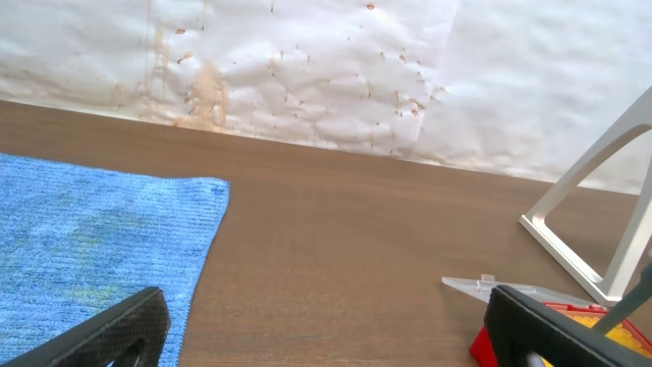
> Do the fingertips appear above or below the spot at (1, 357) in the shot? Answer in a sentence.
The fingertips appear above the spot at (1, 357) in the shot.
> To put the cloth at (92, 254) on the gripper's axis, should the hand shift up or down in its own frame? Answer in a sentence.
In the gripper frame, the vertical direction toward the cloth at (92, 254) is down.
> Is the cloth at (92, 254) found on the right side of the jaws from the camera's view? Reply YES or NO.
NO
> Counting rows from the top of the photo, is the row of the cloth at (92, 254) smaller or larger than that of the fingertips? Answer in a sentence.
The row number is smaller for the cloth at (92, 254).
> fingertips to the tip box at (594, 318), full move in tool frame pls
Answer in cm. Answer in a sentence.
In the tool frame, the offset from the fingertips to the tip box at (594, 318) is 22.7 cm to the right, 15.3 cm down and 14.4 cm forward.
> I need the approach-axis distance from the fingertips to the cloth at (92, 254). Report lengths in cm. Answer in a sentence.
Moving straight along its axis, the tool tip reaches the level of the cloth at (92, 254) after 16.0 cm.
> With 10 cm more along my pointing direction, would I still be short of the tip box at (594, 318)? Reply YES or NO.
YES
